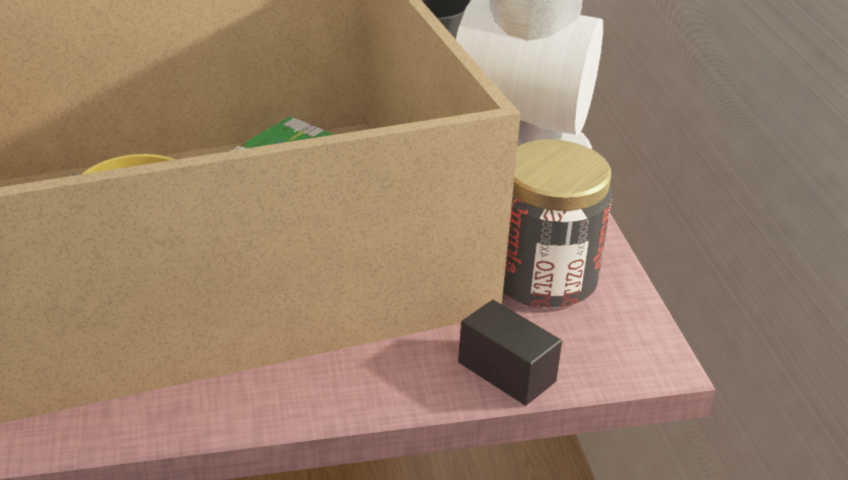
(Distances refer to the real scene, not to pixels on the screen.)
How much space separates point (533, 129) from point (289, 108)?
0.231 metres

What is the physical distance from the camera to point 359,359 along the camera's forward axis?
0.770m

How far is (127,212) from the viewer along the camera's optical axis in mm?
653

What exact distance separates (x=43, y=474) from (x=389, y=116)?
0.426m

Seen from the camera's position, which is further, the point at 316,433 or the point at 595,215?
the point at 595,215

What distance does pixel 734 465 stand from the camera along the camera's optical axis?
1.385 meters

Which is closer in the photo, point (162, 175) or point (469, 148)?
point (162, 175)

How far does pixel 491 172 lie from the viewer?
73.5 cm

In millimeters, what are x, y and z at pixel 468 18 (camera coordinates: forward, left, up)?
(877, -35, 177)

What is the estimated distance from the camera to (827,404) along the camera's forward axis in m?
1.156

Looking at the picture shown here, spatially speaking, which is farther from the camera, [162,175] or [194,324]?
[194,324]

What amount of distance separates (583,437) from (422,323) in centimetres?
125.0

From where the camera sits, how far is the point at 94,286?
675mm

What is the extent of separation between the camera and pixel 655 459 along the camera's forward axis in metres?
1.644

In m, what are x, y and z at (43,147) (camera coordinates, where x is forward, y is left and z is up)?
(0.927, 0.320, 0.078)

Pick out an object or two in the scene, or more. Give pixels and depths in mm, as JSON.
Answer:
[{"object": "jar", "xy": [556, 223], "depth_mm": 770}]

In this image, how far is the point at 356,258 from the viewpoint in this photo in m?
0.736

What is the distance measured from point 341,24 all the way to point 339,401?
1.221 feet
